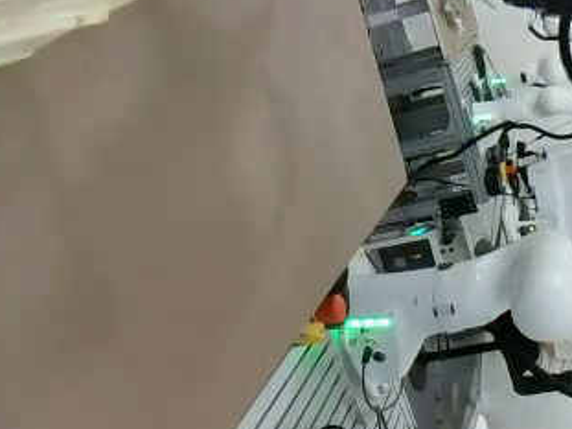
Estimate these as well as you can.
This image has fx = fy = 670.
So how far away from us is the point at (401, 426) in this picture? Reply in plain English.
Answer:
The point at (401, 426) sits 1.23 m from the camera.
Which one is less deep in the scene, the point at (412, 284) or the point at (140, 417)? Reply in plain English.
Answer:
Of the point at (412, 284) and the point at (140, 417), the one in front from the camera's view is the point at (140, 417).
How far off is the point at (473, 179) from whoever took this picture? Reply in plain English.
Answer:
From the lens, the point at (473, 179) is about 2.58 m away.
Quick one: how much further out is the point at (503, 96) than the point at (135, 41)? Reply in plain English.
Answer:
The front-to-back separation from the point at (135, 41) back to the point at (503, 96) is 2.24 m.
